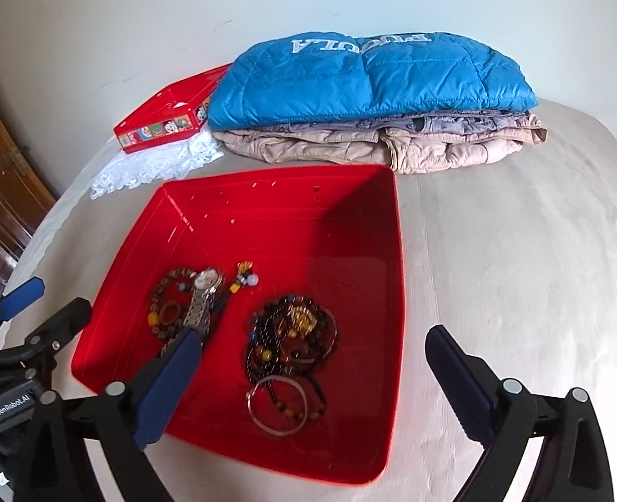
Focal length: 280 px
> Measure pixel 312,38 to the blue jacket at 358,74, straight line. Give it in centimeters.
approx 16.2 centimeters
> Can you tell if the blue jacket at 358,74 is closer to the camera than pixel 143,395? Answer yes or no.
No
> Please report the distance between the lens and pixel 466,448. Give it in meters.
It's 0.136 meters away.
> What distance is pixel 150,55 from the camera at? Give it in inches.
20.4 inches, roughly.
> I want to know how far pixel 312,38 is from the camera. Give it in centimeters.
That's 36.9 centimeters.
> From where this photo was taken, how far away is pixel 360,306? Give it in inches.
I'd estimate 8.8 inches.
